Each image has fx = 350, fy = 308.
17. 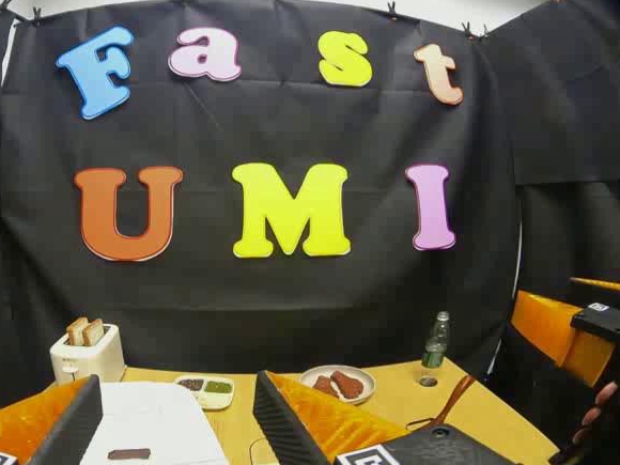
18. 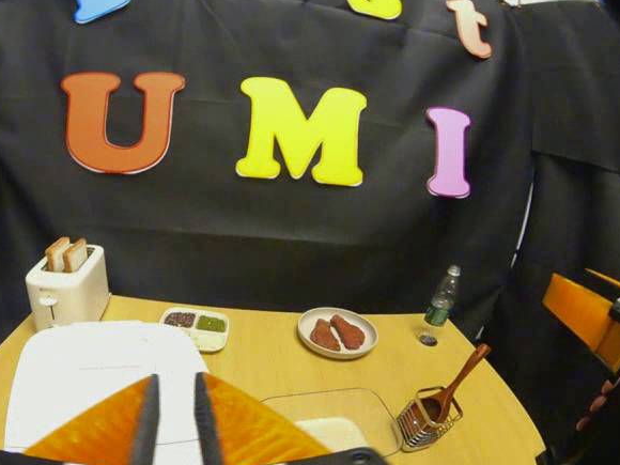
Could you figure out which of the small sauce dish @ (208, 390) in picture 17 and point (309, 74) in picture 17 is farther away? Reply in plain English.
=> The farther one is point (309, 74) in picture 17.
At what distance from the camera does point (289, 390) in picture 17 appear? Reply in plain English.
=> Roughly 13 cm from the viewpoint.
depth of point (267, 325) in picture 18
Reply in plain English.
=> Around 76 cm.
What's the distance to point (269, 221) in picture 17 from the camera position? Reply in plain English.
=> The depth is 93 cm.
